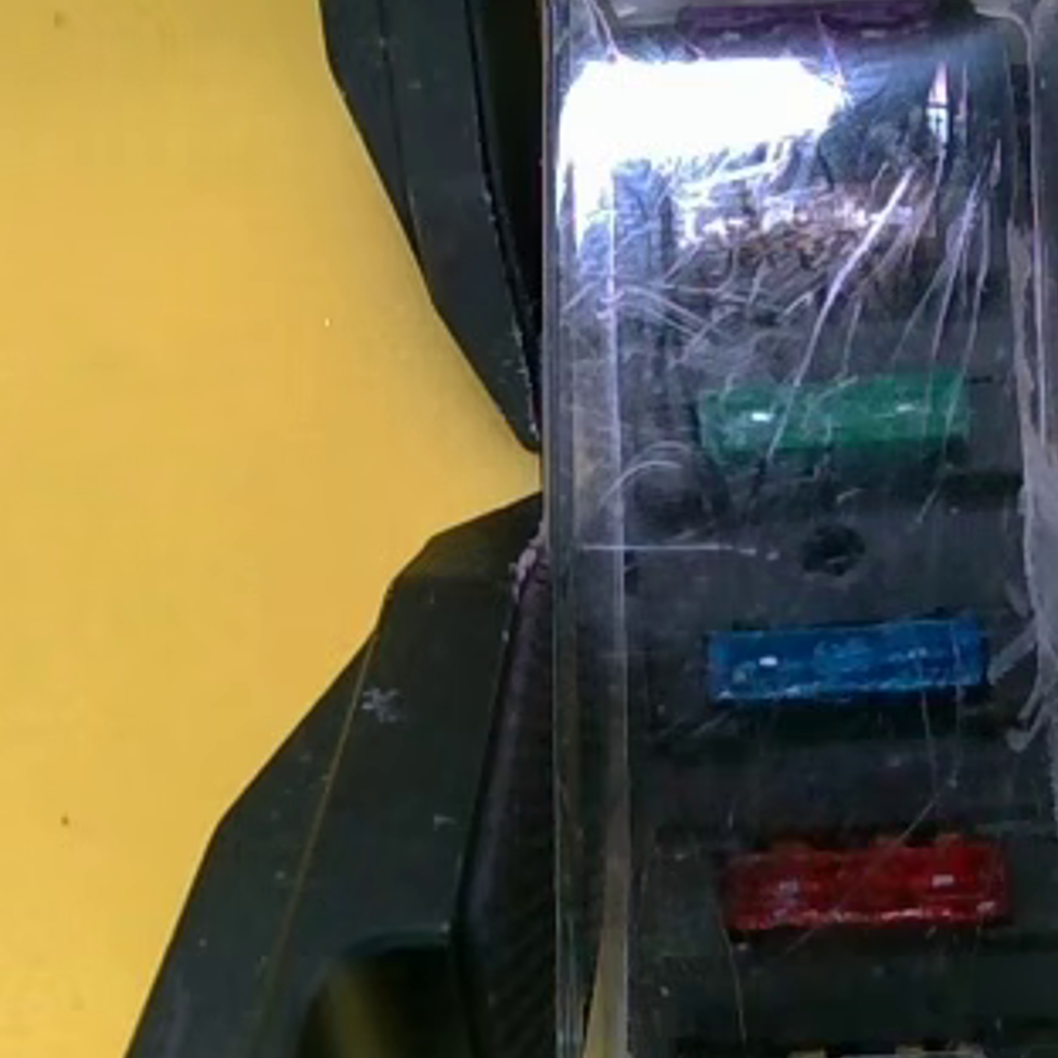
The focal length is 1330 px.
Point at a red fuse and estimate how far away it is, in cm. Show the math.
Position in the image: (883, 886)
Edge pixels: (723, 892), (1004, 879)
Apparent size = √((1004 - 723)² + (892 - 879)²) = 281 px
Actual size ≈ 1.8 cm
Depth = focal length × actual size / apparent size = 1330 × 1.8 / 281 = 8.5 cm
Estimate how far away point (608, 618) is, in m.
0.09
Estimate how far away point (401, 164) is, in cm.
12.3
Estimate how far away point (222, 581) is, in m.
0.14
